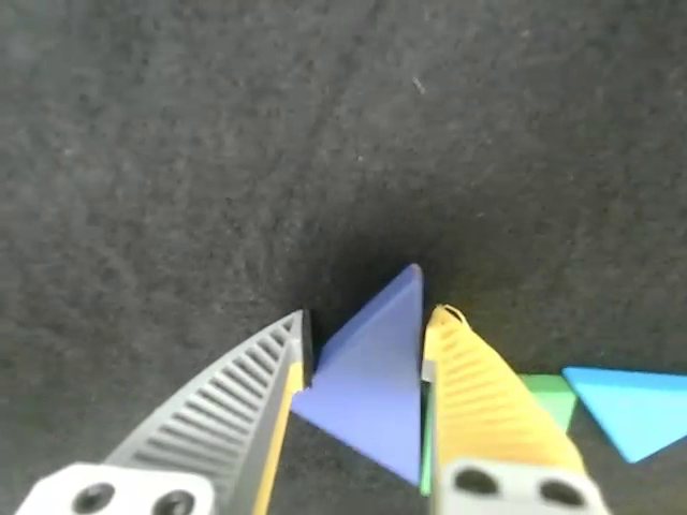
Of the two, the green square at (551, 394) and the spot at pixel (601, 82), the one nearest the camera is the spot at pixel (601, 82).
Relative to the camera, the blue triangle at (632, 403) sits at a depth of 125 millimeters.
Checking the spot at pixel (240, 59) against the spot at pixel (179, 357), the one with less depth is the spot at pixel (240, 59).
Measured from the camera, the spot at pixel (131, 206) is 103 millimeters away.
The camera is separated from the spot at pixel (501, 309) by 117 millimeters.
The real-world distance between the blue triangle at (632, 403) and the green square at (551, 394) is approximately 22 millimeters.
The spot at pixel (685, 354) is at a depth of 120 millimeters.
